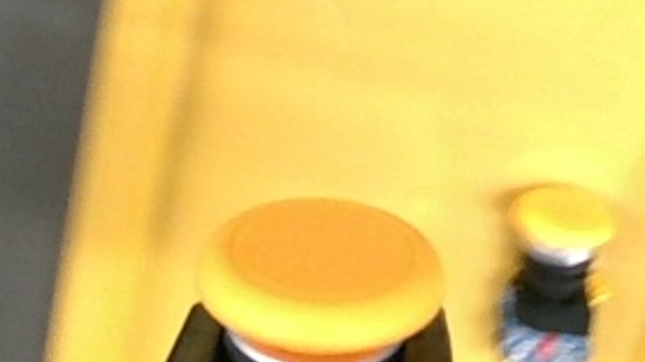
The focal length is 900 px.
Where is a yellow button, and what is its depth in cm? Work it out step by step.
Location: (300, 274)
Edges: (200, 277), (441, 277)
Size in pixels = 441 - 200 = 241 px
Physical size ~ 4.0 cm
Depth = focal length * physical size / size in pixels = 900 * 4.0 / 241 = 14.9 cm
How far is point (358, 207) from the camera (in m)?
0.17
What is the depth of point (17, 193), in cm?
39.3
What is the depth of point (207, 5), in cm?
35.7
